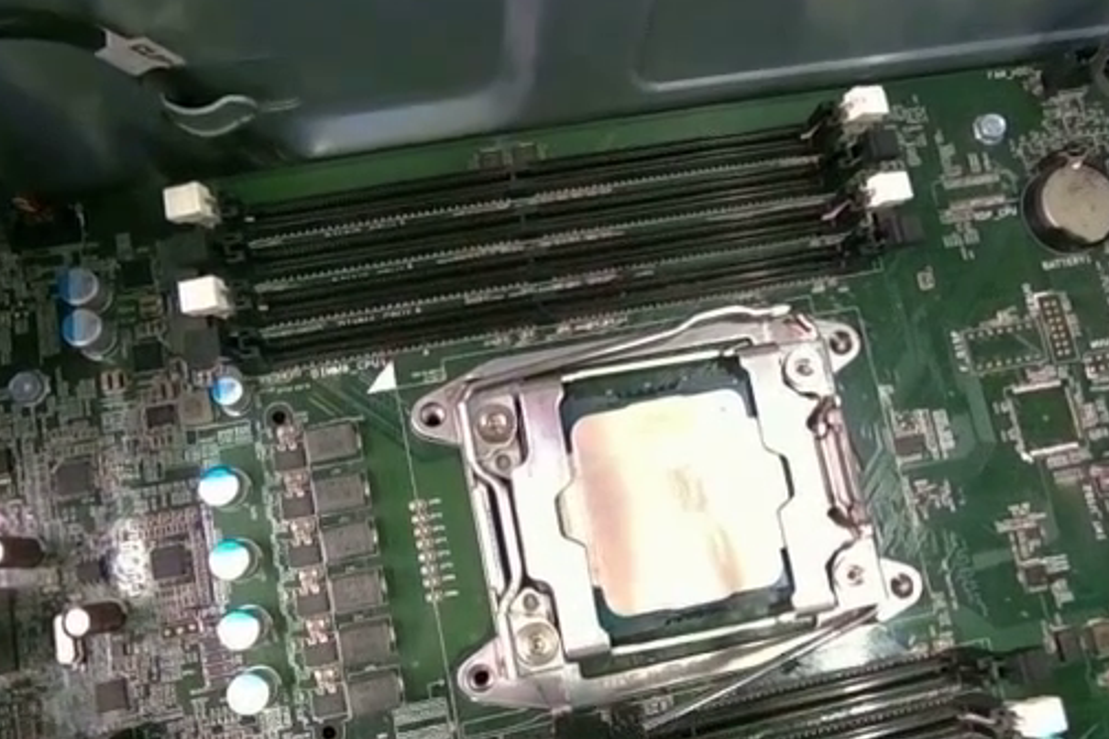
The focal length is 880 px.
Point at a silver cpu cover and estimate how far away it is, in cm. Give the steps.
Position in the image: (700, 495)
Endpoints: (483, 546), (852, 463)
Size in the image = √((852 − 483)² + (546 − 463)²) = 378 px
True size ≈ 8.2 cm
Distance = focal length × true size / size in the image = 880 × 8.2 / 378 = 19.1 cm
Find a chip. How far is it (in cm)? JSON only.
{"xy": [335, 440], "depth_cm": 18.0}
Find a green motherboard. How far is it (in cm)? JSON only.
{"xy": [1044, 407], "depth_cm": 20.3}
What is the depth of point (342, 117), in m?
0.190
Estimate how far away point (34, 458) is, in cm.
18.0
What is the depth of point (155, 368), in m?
0.185
